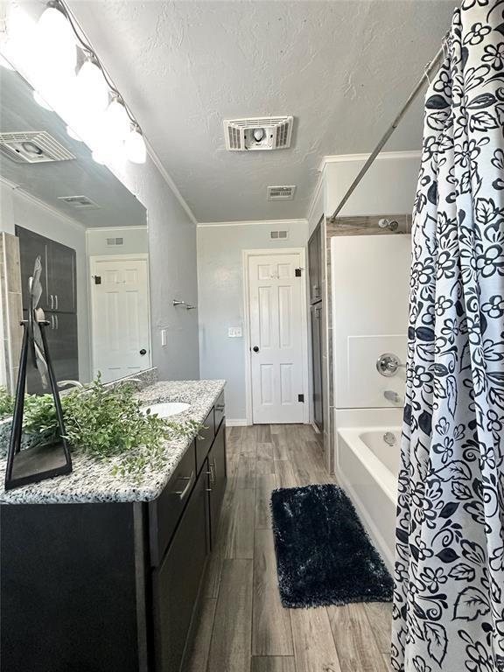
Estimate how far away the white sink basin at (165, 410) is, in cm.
146.4
